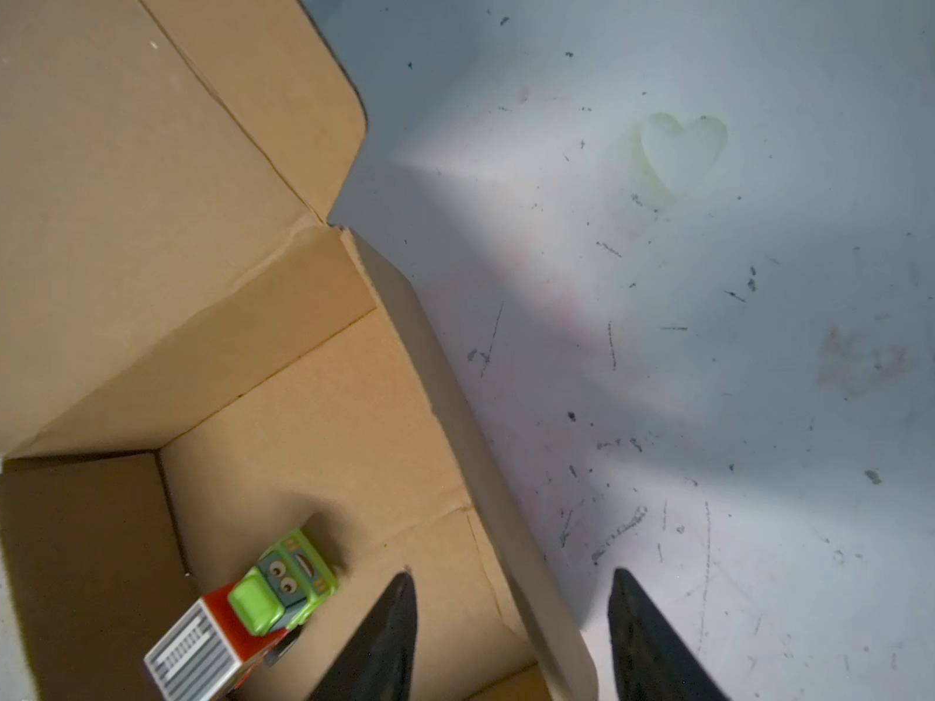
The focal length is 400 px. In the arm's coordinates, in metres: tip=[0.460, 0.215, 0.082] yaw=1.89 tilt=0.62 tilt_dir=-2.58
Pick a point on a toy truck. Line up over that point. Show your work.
Toy truck: at (241, 624)
Going straight down, the gripper lands at: (530, 523)
Error right in the image: about -0.098 m
Error up in the image: about -0.026 m
Image right, in the arm's axes = (cos(yaw), sin(yaw)) = (cos(1.89), sin(1.89)) = (-0.314, 0.949)
Image up, in the arm's axes = (-sin(yaw), cos(yaw)) = (-0.949, -0.314)
Move = error right * image right + error up * image up = -0.098 * (-0.314, 0.949) + (-0.026) * (-0.949, -0.314) = (0.055, -0.085) m
New position = tip + move = (0.460, 0.215) + (0.055, -0.085) = (0.515, 0.130) m
Length of the move = sqrt(0.055^2 + (-0.085)^2) = 0.101 m
Already lined up (within 0.02 m)? 0.101 >= 0.02, so no
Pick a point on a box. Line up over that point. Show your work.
Box: at (190, 356)
Going straight down, the gripper lands at: (530, 523)
Error right in the image: about -0.119 m
Error up in the image: about 0.060 m
Image right, in the arm's axes = (cos(yaw), sin(yaw)) = (cos(1.89), sin(1.89)) = (-0.314, 0.949)
Image up, in the arm's axes = (-sin(yaw), cos(yaw)) = (-0.949, -0.314)
Move = error right * image right + error up * image up = -0.119 * (-0.314, 0.949) + 0.060 * (-0.949, -0.314) = (-0.020, -0.132) m
New position = tip + move = (0.460, 0.215) + (-0.020, -0.132) = (0.440, 0.083) m
Length of the move = sqrt((-0.020)^2 + (-0.132)^2) = 0.134 m
Already lined up (within 0.02 m)? 0.134 >= 0.02, so no
